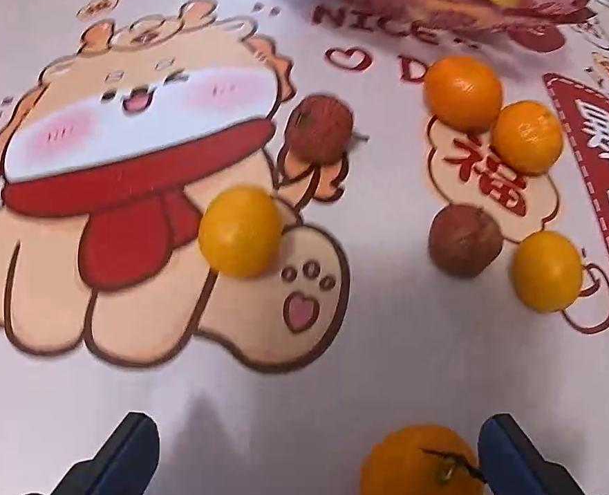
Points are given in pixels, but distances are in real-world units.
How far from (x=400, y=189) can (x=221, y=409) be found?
4.96 inches

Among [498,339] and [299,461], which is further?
[498,339]

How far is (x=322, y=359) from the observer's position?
5.97 inches

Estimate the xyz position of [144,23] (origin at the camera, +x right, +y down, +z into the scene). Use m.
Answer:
(-0.115, -0.166, 0.264)

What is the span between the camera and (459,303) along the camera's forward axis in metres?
0.168

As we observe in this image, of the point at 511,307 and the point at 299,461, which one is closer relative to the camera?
the point at 299,461

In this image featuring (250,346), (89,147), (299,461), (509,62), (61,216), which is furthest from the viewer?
(509,62)

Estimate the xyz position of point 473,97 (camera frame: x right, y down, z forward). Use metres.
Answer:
(0.086, -0.080, 0.200)

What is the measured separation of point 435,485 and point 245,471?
0.212 feet

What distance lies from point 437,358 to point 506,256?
65 mm

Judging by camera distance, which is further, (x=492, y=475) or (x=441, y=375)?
(x=441, y=375)

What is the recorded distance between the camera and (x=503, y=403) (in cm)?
14.7

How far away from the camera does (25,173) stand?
7.42 inches

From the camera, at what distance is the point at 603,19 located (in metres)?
0.402

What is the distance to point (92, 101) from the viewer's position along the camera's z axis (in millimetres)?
217

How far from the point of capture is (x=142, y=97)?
219 mm

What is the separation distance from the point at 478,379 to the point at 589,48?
1.280ft

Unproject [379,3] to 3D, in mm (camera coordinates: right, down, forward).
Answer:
(43, -147, 221)

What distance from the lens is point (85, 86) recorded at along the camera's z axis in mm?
225

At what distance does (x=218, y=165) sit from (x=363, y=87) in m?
0.100

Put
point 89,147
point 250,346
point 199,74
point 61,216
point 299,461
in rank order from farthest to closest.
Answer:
point 199,74, point 89,147, point 61,216, point 250,346, point 299,461

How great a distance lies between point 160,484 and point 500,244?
0.159 m

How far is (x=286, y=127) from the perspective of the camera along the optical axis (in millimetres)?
192
